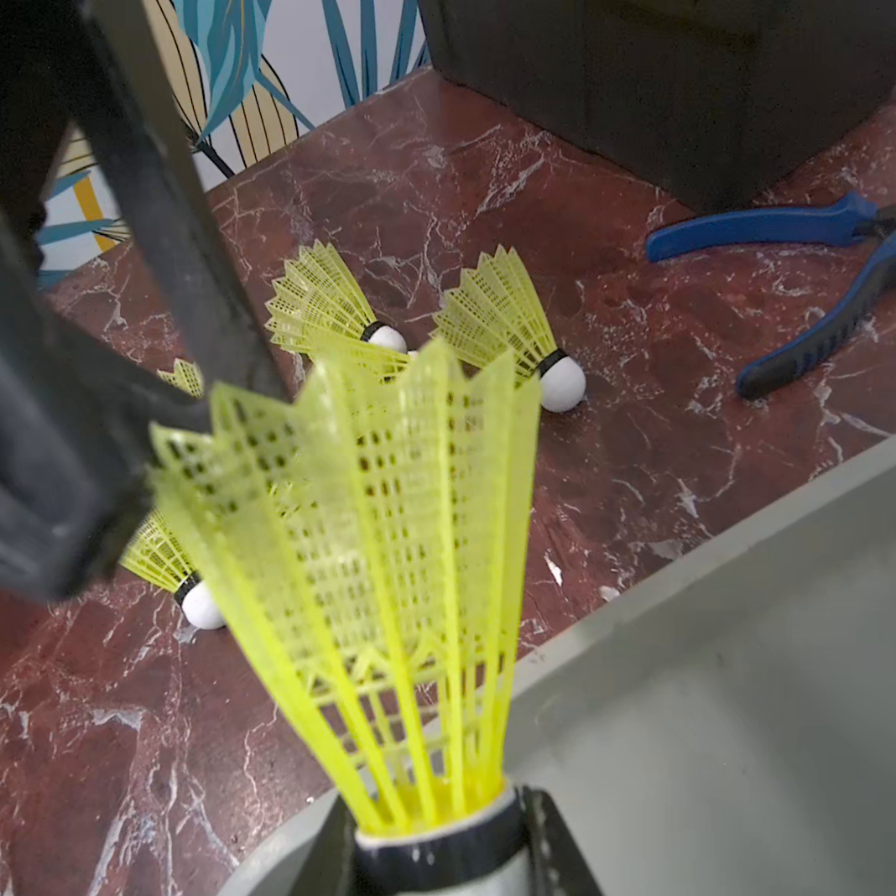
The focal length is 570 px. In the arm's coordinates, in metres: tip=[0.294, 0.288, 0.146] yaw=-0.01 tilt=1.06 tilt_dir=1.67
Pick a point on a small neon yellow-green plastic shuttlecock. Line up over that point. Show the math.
Small neon yellow-green plastic shuttlecock: pixel (165, 564)
Where the gripper would land: (444, 819)
Gap right in the picture ≈ -0.161 m
Gap up in the picture ≈ 0.116 m
Picture right, in the arm's axes = (cos(yaw), sin(yaw)) = (cos(-0.01), sin(-0.01)) = (1.000, -0.010)
Picture up, in the arm's axes = (-sin(yaw), cos(yaw)) = (0.010, 1.000)
Move = gap right × picture right + gap up × picture up = -0.161 × (1.000, -0.010) + 0.116 × (0.010, 1.000) = (-0.160, 0.118) m
Target = tip + move = (0.294, 0.288) + (-0.160, 0.118) = (0.134, 0.406) m
Length of the move = √((-0.160)² + 0.118²) = 0.199 m
Lined up to begin with (within 0.02 m)? 0.199 ≥ 0.02, so no
